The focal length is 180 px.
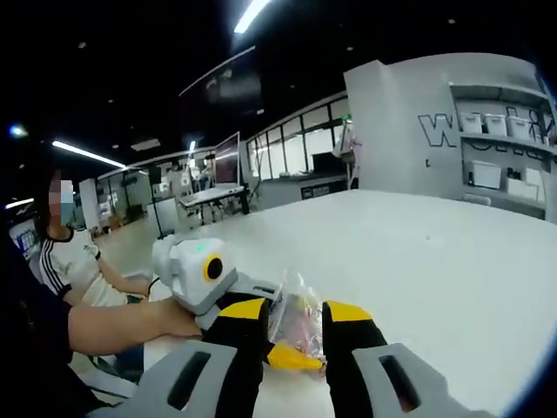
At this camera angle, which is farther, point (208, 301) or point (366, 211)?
point (366, 211)

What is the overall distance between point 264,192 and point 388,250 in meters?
3.022

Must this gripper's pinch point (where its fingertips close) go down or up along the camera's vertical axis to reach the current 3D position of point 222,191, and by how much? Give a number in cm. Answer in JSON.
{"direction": "up", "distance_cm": 17.2}

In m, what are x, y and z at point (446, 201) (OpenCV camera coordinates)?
(0.821, -0.082, 0.705)

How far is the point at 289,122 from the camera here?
4.461 meters

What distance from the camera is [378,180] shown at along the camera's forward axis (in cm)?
261.1

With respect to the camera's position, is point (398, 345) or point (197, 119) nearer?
point (398, 345)

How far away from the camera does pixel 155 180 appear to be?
2854 millimetres

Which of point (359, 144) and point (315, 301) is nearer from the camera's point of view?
point (315, 301)

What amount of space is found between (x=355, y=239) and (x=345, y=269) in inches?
5.92

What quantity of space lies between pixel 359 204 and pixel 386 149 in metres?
2.120

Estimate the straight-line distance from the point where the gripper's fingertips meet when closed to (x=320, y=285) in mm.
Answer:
182

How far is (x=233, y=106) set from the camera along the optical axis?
677 millimetres

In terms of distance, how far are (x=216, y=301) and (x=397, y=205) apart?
0.786 meters

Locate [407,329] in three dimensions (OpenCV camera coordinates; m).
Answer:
(0.146, 0.140, 0.163)

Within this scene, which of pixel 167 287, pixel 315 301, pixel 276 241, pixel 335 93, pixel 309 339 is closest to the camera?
pixel 309 339

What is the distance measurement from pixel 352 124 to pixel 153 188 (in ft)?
12.538

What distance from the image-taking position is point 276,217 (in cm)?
75.2

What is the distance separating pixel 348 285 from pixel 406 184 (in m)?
2.654

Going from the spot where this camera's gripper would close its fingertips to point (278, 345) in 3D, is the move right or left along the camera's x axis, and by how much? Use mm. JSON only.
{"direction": "left", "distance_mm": 20}

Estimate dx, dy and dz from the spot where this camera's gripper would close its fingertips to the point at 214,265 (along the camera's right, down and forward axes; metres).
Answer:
(-0.086, -0.008, 0.039)

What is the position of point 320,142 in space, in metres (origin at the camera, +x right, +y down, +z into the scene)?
(0.700, -1.717, 3.949)

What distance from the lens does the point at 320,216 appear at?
68.9 cm

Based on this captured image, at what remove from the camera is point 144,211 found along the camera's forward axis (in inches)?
178.47

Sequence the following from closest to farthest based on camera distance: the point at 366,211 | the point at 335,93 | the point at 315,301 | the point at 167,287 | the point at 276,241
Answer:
the point at 315,301, the point at 167,287, the point at 276,241, the point at 366,211, the point at 335,93

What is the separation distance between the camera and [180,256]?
0.147m

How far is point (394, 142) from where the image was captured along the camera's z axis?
7.316ft
